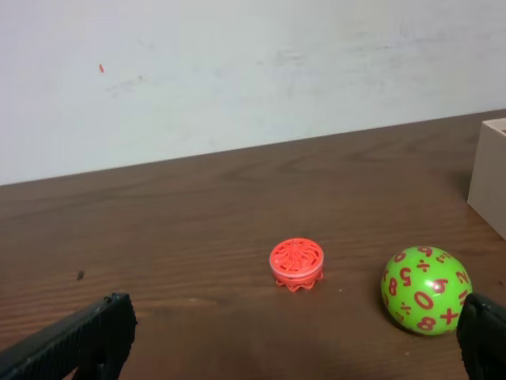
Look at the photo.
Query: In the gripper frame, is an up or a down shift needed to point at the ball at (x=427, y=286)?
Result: Down
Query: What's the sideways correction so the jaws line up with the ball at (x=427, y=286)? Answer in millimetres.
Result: Right 95 mm
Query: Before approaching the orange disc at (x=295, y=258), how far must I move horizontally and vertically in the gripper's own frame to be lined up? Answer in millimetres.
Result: Right 5 mm, down 126 mm
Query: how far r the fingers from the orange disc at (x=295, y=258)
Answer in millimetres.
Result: 228 mm
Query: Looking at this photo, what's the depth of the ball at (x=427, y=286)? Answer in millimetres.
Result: 235 mm
